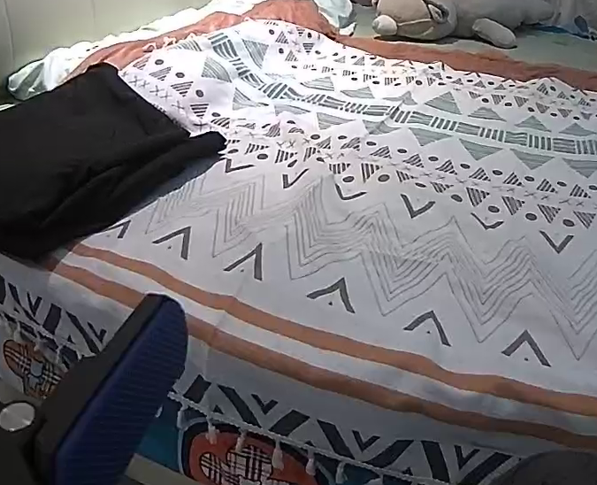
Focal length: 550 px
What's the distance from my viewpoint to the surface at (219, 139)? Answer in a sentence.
The picture puts the surface at (219, 139) at a depth of 69.9 centimeters.
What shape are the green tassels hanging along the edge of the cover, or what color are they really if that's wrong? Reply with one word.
White
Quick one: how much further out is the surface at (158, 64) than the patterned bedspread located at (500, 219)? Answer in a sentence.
The depth of the surface at (158, 64) exceeds that of the patterned bedspread located at (500, 219) by 28.8 centimeters.
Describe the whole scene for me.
A bed is covered with a white spread patterned with zigzags, triangles and orange stripes, and a piece of black cloth lies on its left side. A soft toy rests near the far edge, and a black and blue gripper finger reaches in from the lower left.
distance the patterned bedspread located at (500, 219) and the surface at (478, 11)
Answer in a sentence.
The vector from the patterned bedspread located at (500, 219) to the surface at (478, 11) has a length of 111.6 centimeters.
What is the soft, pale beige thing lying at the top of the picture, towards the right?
It looks like a stuffed toy animal.
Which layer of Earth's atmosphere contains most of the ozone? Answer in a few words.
The stratosphere
